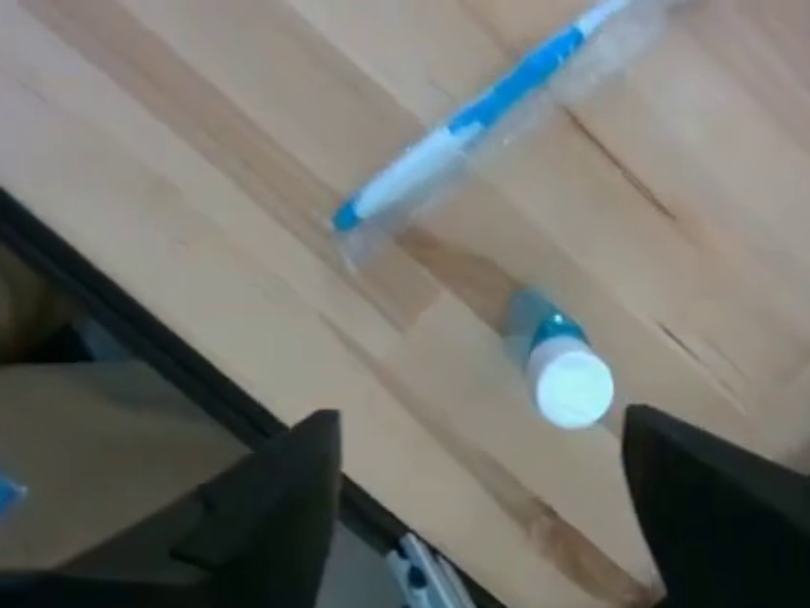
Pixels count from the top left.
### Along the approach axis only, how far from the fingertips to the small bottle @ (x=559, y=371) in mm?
64 mm

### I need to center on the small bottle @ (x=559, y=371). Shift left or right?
Right

